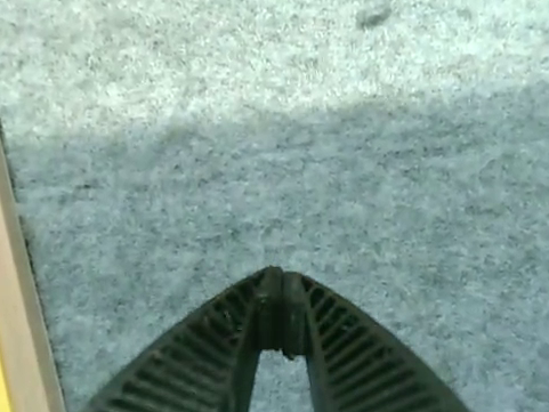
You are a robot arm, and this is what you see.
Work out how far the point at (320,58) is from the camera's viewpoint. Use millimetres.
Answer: 180
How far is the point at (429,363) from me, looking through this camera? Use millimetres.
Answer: 160
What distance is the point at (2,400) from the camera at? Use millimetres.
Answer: 164
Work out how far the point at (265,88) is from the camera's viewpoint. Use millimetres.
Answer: 181
